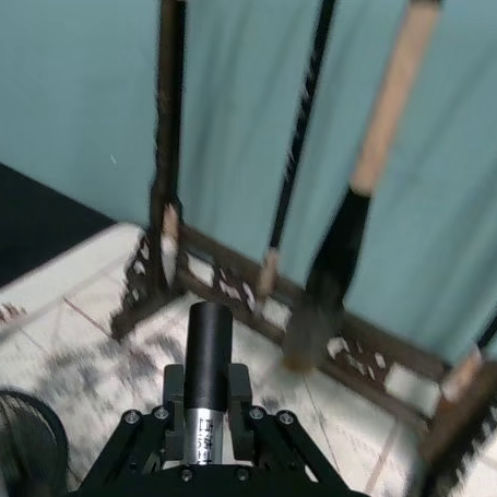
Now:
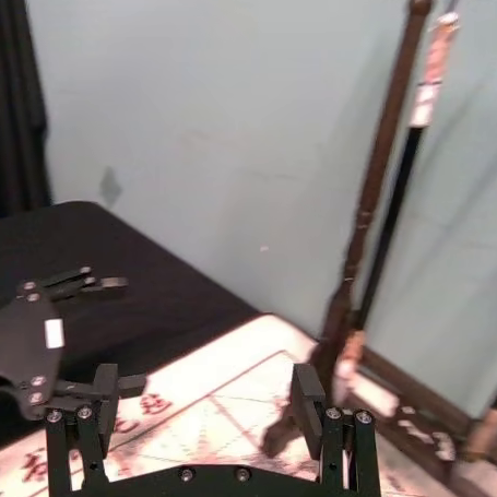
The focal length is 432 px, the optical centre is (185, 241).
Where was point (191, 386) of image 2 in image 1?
[46, 292]
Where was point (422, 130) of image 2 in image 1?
[186, 5]
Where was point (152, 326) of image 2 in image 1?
[7, 245]
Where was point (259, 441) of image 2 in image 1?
[109, 330]
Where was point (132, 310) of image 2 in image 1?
out of view
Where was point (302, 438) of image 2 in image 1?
[145, 320]
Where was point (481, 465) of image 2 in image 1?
[270, 303]
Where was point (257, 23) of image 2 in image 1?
out of view
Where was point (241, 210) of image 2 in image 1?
[87, 123]
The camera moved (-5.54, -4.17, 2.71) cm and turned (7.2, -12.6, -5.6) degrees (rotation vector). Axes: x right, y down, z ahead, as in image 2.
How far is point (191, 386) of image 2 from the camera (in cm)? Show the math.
In image 1: (46, 292)
Lens distortion: small
Corrected for the turn = (46, 292) rotated by (-7.2, 12.6, 5.6) degrees = (137, 336)
Disparity in x = 137 - 191 = -54 px
Pixels from centre = 137 - 185 = -48 px
Depth = (focal length * move right - pixels from centre * move ahead) / disparity = (432 * (-5.54) - (-48) * 2.71) / (-54) = (-2393.28 - (-130.08)) / (-54) = -2263.2 / (-54) = 41.9 cm
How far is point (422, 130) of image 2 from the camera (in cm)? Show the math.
In image 1: (186, 5)
Lens distortion: small
Corrected for the turn = (186, 5) rotated by (-7.2, 12.6, 5.6) degrees = (300, 71)
Disparity in x = 300 - 422 = -122 px
Pixels from centre = 300 - 185 = 115 px
Depth = (focal length * move right - pixels from centre * move ahead) / disparity = (432 * (-5.54) - 115 * 2.71) / (-122) = (-2393.28 - 311.65) / (-122) = -2704.93 / (-122) = 22.2 cm
